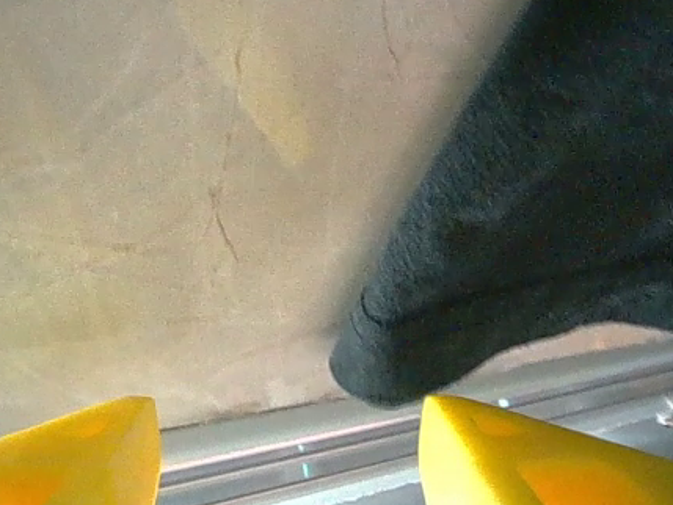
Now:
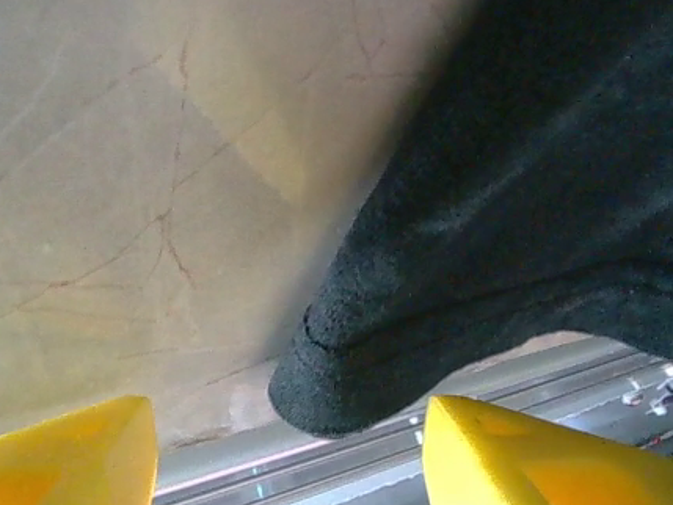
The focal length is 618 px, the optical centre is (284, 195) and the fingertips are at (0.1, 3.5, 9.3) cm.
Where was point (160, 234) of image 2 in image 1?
[210, 207]
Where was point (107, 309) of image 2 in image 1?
[161, 275]
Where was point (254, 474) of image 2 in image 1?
[300, 452]
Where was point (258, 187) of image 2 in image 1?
[298, 171]
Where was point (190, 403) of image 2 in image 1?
[228, 374]
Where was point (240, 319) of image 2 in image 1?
[278, 293]
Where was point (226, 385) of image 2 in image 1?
[263, 357]
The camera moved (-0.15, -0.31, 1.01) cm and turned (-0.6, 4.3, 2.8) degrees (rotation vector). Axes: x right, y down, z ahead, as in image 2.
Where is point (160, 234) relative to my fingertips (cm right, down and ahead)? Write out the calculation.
In image 1: (210, 207)
Lens distortion: small
Corrected for the turn = (210, 207) rotated by (0.6, -4.3, -2.8) degrees = (163, 205)
Parallax in y = 205 − 234 = -29 px
Pixels from centre = 205 − 195 = 10 px
Depth = (focal length × move down − pixels from centre × move ahead) / parallax = (618 × (-0.31) − 10 × 1.01) / (-29) = (-191.58 − 10.1) / (-29) = -201.68 / (-29) = 7.0 cm
Right of the camera = (x − centre x) × depth / focal length = (160 − 284) × 7.0 / 618 = -1.4 cm
Down from the camera = (y − centre y) × depth / focal length = (234 − 195) × 7.0 / 618 = 0.4 cm
Offset = (right, down, depth) − fingertips = (-1.4, 0.4, 7.0) − (0.1, 3.5, 9.3) = (-1.5, -3.1, -2.3) cm
Is that point where the fingertips would close? no
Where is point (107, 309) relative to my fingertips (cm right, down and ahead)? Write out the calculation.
In image 1: (161, 275)
Lens distortion: small
Corrected for the turn = (161, 275) rotated by (0.6, -4.3, -2.8) degrees = (116, 277)
Parallax in y = 277 − 309 = -32 px
Pixels from centre = 277 − 195 = 82 px
Depth = (focal length × move down − pixels from centre × move ahead) / parallax = (618 × (-0.31) − 82 × 1.01) / (-32) = (-191.58 − 82.82) / (-32) = -274.4 / (-32) = 8.6 cm
Right of the camera = (x − centre x) × depth / focal length = (107 − 284) × 8.6 / 618 = -2.5 cm
Down from the camera = (y − centre y) × depth / focal length = (309 − 195) × 8.6 / 618 = 1.6 cm
Offset = (right, down, depth) − fingertips = (-2.5, 1.6, 8.6) − (0.1, 3.5, 9.3) = (-2.6, -1.9, -0.7) cm
Is that point where the fingertips would close? no
